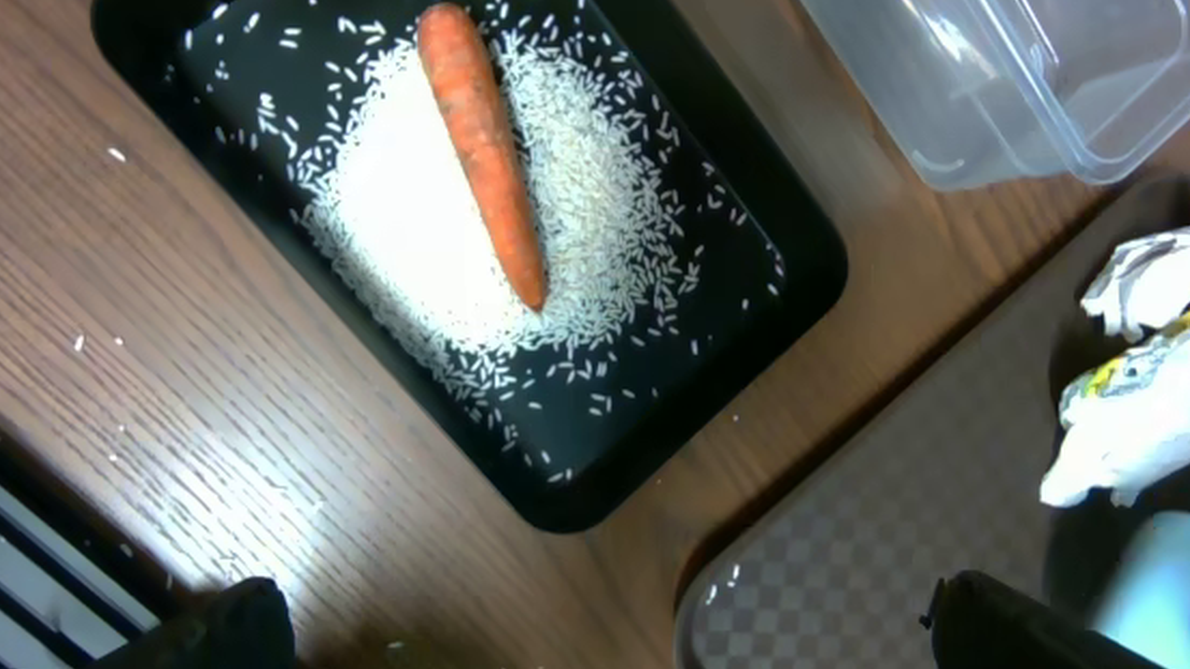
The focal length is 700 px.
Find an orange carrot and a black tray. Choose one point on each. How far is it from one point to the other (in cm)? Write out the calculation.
Orange carrot: pixel (457, 63), depth ≈ 28.0 cm
Black tray: pixel (777, 252), depth ≈ 34.4 cm
Offset in the image plane ≈ 15.9 cm
Depth offset = 34.4 - 28.0 = 6.4 cm
Straight-line distance = sqrt(offset in the image plane^2 + depth offset^2) = sqrt(15.9^2 + 6.4^2) = 17.1 cm
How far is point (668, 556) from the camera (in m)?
0.343
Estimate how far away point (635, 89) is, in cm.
32.5
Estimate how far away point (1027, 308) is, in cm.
38.3
